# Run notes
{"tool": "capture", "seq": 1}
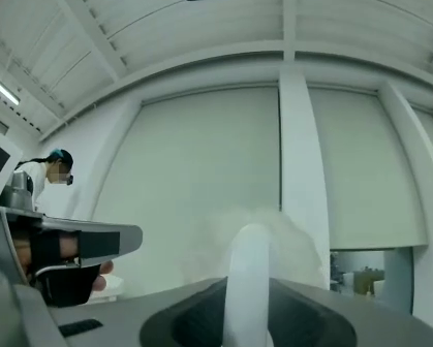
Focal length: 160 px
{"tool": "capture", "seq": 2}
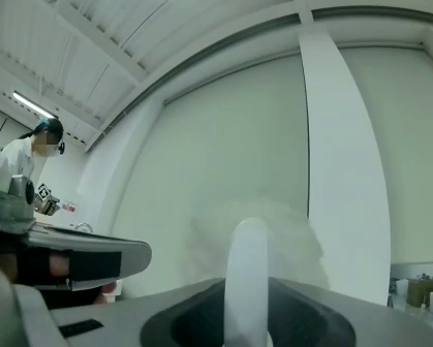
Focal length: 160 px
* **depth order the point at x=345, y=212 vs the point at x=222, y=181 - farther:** the point at x=222, y=181
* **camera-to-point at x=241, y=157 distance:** 79.4 cm
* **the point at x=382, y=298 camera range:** 14.2 cm
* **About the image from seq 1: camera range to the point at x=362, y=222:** 65.5 cm
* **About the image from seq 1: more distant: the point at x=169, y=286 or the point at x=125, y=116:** the point at x=125, y=116
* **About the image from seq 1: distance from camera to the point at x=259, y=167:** 107.7 cm
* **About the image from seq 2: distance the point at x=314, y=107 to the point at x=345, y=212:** 42.8 cm
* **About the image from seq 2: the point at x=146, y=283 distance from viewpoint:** 73.9 cm
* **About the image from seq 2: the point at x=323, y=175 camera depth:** 37.5 cm
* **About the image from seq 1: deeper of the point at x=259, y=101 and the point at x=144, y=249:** the point at x=259, y=101
